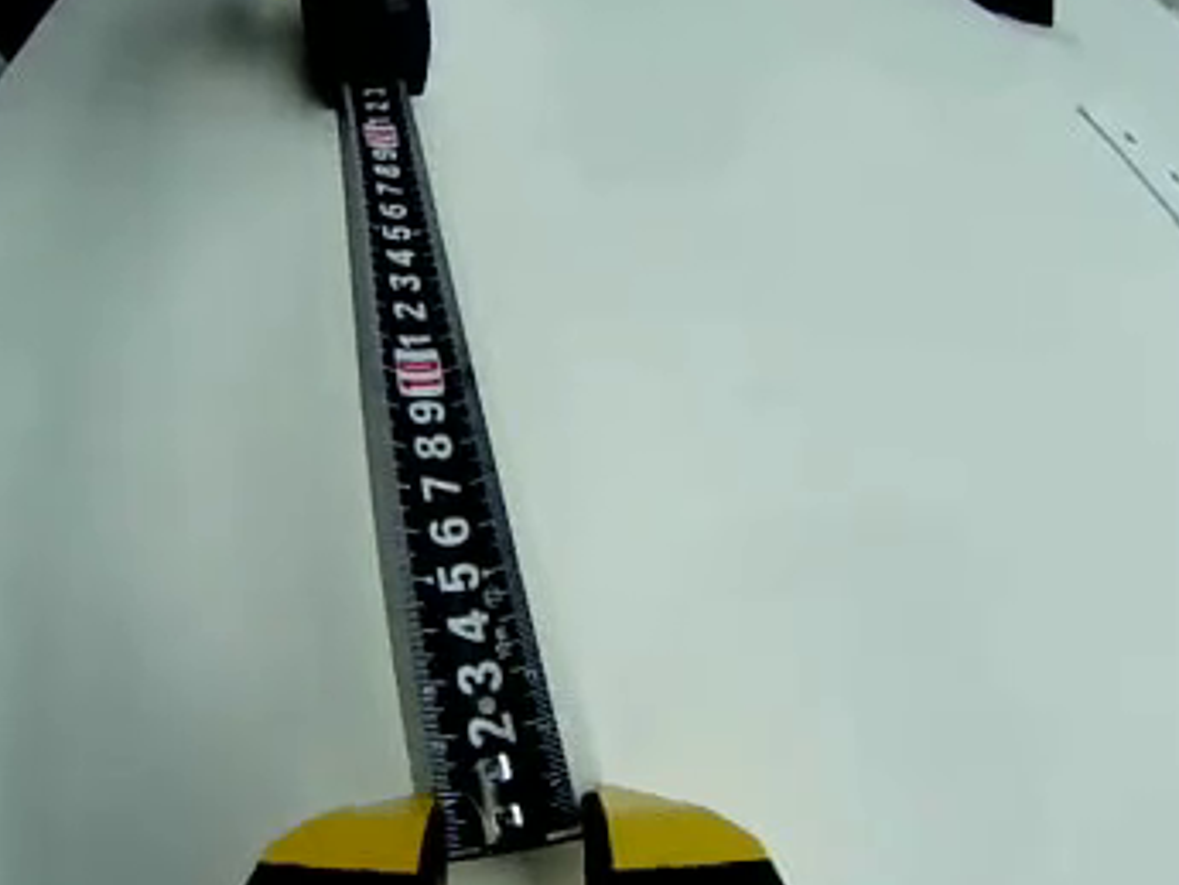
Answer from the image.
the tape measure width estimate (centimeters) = 3
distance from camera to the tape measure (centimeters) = 12
